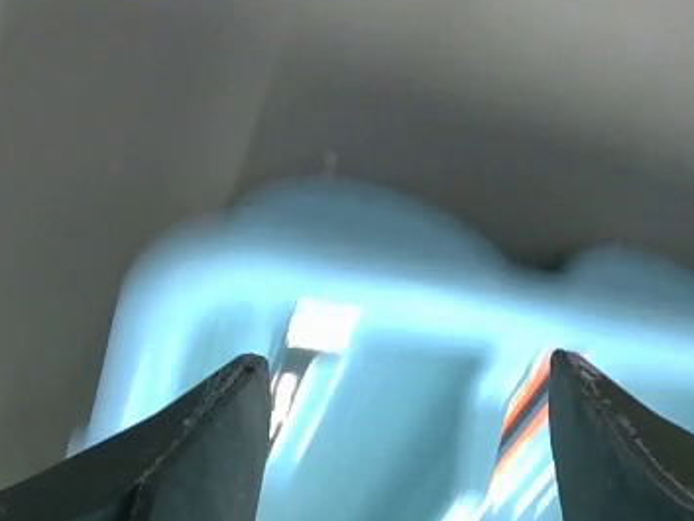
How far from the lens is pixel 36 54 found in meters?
0.237

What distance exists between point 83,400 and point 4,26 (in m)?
0.165

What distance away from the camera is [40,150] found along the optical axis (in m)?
0.258

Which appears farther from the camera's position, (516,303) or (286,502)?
(286,502)

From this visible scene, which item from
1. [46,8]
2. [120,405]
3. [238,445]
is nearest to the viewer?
[238,445]

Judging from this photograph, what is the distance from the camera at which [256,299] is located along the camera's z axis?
0.610 ft

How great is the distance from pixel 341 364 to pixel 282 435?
4.8 cm

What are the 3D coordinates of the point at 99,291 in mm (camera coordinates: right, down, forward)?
(-94, 12, 298)

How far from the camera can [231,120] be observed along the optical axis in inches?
10.23

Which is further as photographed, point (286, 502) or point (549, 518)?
point (549, 518)

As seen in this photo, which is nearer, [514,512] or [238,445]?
[238,445]

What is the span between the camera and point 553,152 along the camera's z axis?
0.283m

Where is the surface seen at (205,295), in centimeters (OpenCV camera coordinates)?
(-3.3, 0.8, 18.3)

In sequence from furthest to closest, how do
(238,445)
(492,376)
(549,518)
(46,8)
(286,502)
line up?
(549,518) → (286,502) → (492,376) → (46,8) → (238,445)

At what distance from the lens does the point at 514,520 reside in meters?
0.393

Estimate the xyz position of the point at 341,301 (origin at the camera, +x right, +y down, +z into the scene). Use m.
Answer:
(-0.001, 0.010, 0.189)

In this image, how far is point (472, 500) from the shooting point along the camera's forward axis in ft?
0.932

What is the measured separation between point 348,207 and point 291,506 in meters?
0.171

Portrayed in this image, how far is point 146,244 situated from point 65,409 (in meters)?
0.098

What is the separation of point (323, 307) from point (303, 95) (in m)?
0.094

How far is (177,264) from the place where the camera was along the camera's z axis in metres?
0.181

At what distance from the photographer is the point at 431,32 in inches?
9.75

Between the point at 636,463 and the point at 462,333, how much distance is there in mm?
116
